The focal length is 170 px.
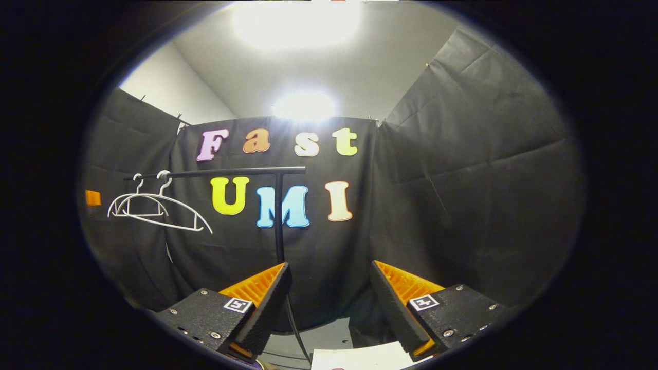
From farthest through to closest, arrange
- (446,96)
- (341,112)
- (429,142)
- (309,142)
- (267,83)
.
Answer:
(341,112)
(267,83)
(309,142)
(429,142)
(446,96)

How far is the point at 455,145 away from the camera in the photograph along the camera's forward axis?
44.0cm

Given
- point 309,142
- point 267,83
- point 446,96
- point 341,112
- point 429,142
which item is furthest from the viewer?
point 341,112

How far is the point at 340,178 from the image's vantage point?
116.6 cm

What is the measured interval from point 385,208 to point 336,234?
380 mm

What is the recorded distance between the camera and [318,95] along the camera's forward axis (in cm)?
260.4

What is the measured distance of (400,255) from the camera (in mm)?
731

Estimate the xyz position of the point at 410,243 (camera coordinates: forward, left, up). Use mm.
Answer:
(695, -393, -303)

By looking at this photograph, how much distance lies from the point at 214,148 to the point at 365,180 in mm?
1249

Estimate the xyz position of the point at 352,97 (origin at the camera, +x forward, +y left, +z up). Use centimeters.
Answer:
(267.8, -42.3, 197.9)

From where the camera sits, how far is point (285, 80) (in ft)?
6.84

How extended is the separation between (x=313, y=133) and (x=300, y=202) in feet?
2.05

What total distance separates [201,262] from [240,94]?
118.18 inches

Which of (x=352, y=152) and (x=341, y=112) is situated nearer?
(x=352, y=152)

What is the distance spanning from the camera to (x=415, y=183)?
28.35 inches

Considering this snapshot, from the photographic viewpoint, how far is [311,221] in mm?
1076

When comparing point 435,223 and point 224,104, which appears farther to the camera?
point 224,104

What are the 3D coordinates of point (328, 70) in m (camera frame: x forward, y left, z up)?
(1.946, 0.022, 2.089)

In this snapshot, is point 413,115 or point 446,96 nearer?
point 446,96

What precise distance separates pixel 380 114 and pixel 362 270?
3.53 m

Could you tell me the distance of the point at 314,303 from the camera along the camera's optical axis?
93.9 centimetres

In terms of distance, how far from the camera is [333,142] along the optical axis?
1236 mm

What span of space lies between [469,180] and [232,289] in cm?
60.6
